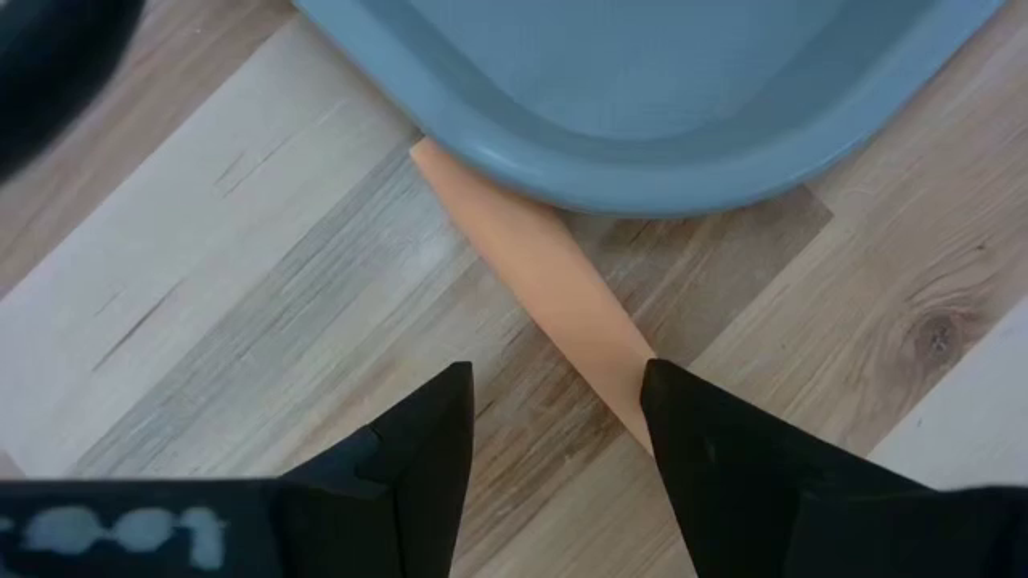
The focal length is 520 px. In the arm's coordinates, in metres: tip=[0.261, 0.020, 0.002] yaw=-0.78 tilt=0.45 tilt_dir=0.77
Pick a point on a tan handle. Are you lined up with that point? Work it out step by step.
Tan handle: pixel (546, 281)
Spot straight below the gripper: (559, 381)
Error right in the image ≈ -0.003 m
Error up in the image ≈ 0.024 m
Image right, in the arm's axes = (cos(yaw), sin(yaw)) = (cos(-0.78), sin(-0.78)) = (0.711, -0.703)
Image up, in the arm's axes = (-sin(yaw), cos(yaw)) = (0.703, 0.711)
Move = error right · image right + error up · image up = -0.003 · (0.711, -0.703) + 0.024 · (0.703, 0.711) = (0.015, 0.019) m
Goal = tip + move = (0.261, 0.020) + (0.015, 0.019) = (0.276, 0.039) m
Length of the move = √(0.015² + 0.019²) = 0.024 m
Lined up (within 0.02 m)? 0.024 ≥ 0.02, so no
